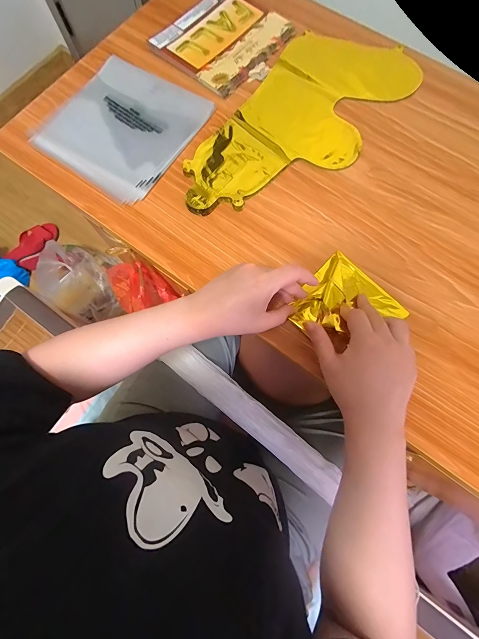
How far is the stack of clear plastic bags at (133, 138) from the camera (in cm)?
44.5
